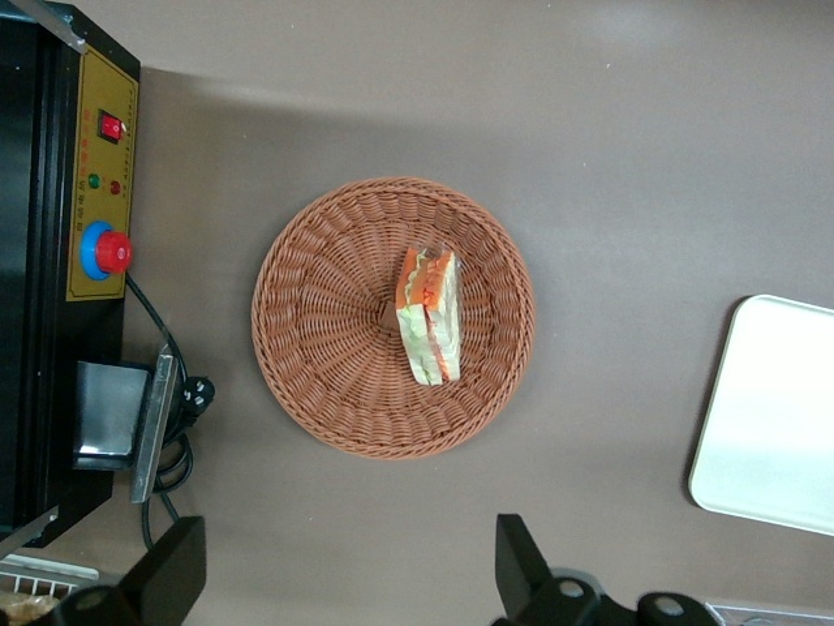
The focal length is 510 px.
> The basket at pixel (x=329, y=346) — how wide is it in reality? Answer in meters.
I'd estimate 0.290 m.
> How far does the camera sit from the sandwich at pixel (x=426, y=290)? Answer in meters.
I'd say 0.466 m.
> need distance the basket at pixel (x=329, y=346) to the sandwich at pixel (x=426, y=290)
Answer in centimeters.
It comes to 15.3 cm.
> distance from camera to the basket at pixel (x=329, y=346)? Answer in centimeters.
56.0 cm from the camera.
